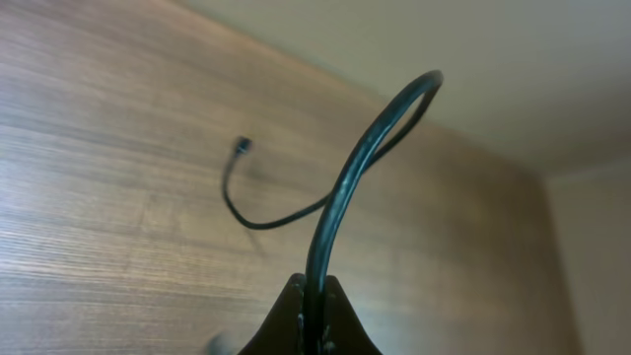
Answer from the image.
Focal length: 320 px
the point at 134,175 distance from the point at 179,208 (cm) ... 6.2
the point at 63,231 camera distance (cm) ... 31.0
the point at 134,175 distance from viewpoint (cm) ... 35.9
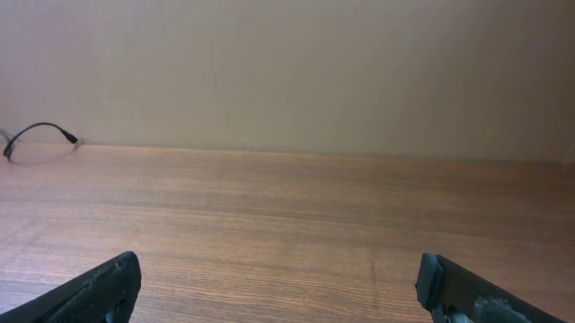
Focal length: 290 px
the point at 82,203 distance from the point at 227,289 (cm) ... 31.1
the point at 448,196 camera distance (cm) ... 47.4
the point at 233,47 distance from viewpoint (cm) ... 56.1
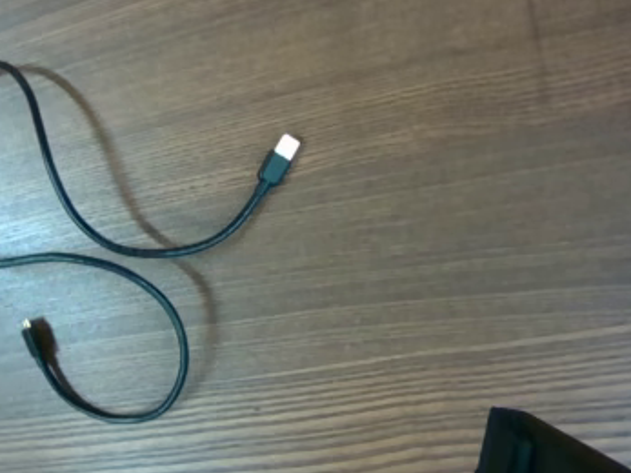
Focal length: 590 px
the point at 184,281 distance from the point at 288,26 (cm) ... 17.6
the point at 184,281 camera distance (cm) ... 37.9
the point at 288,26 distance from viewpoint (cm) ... 37.4
